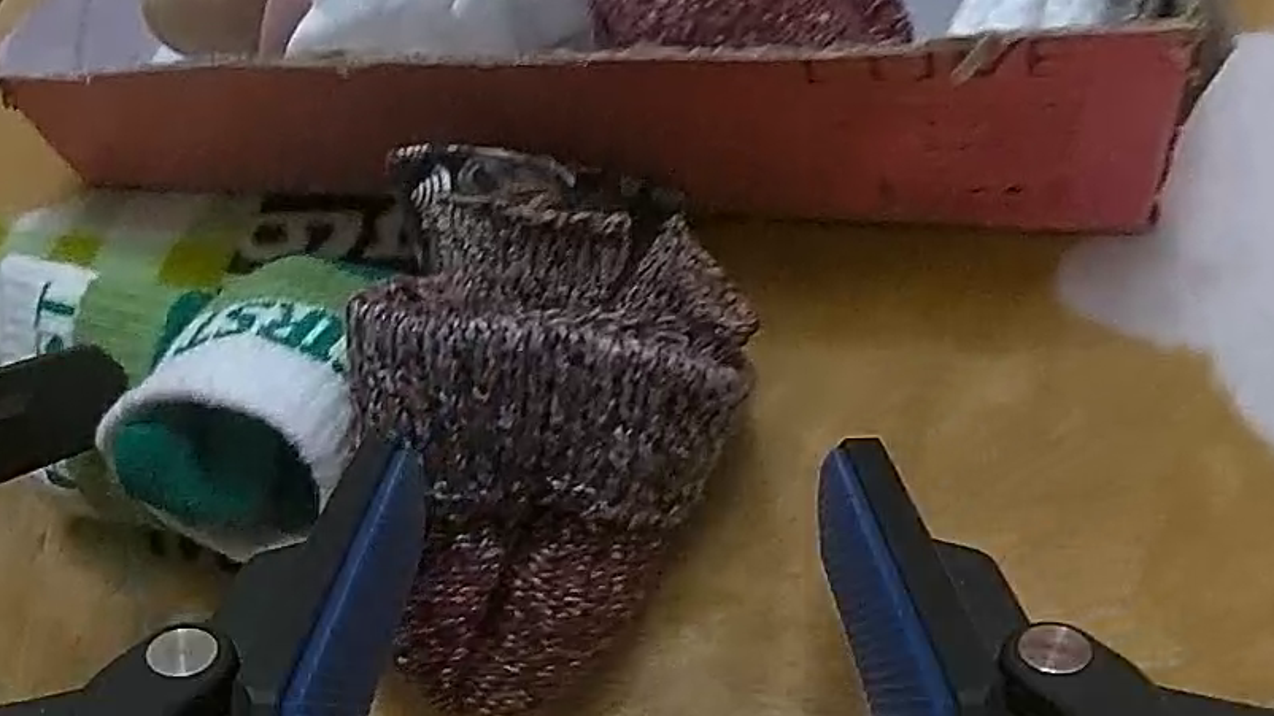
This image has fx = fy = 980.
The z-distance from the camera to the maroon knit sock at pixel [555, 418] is 129 mm.
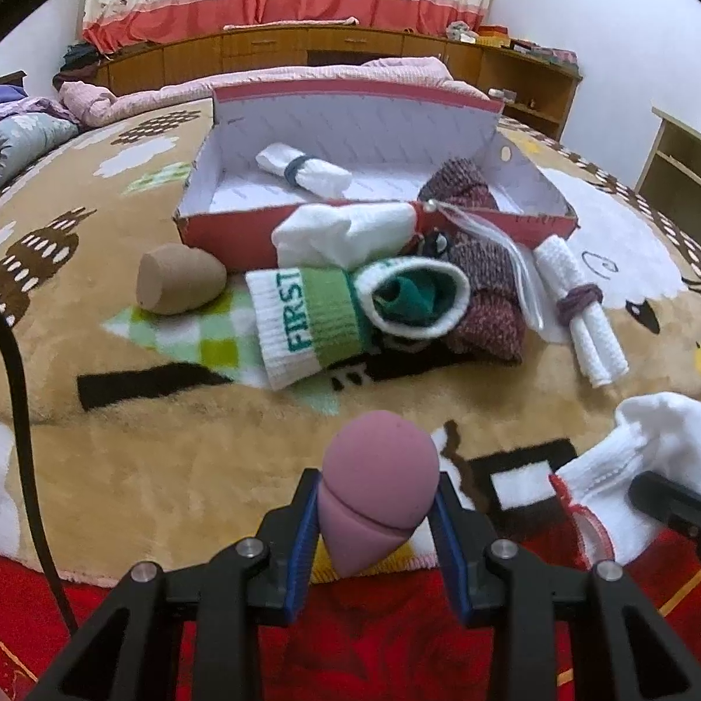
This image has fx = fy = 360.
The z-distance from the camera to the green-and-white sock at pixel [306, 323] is 159 mm.
